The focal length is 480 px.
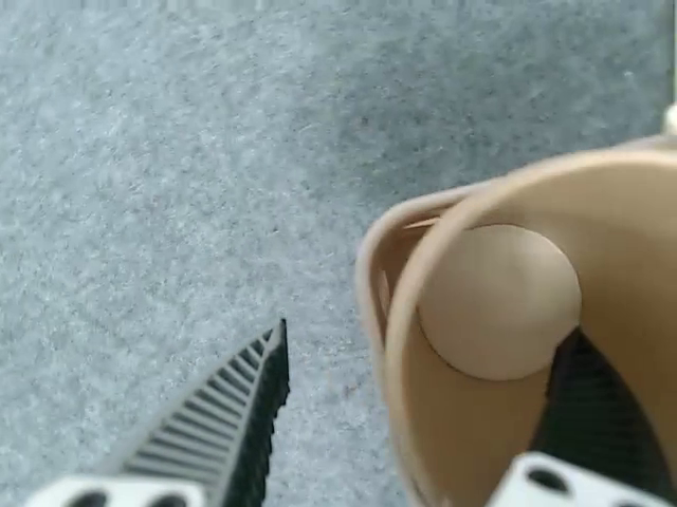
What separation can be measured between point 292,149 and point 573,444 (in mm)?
201

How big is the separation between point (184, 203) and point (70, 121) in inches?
3.42

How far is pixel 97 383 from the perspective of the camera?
28.0 cm

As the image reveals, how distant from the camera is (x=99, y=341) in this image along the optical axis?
0.28 metres

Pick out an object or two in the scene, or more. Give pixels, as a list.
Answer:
- basket (370, 275)

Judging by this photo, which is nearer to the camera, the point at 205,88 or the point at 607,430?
the point at 607,430

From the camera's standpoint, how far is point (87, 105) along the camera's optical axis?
0.28 m

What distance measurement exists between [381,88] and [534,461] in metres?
0.20

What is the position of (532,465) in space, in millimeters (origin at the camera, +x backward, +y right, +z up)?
(-71, 30, -32)

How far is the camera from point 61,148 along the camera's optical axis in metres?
0.28

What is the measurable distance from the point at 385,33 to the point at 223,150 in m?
0.10

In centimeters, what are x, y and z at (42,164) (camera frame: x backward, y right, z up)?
(-28.6, -16.9, 4.8)

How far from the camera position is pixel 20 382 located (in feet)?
0.95

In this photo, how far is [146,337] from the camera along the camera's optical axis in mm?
273

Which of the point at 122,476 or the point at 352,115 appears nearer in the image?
the point at 122,476

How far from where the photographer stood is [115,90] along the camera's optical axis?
274mm

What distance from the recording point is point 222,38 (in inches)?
10.19
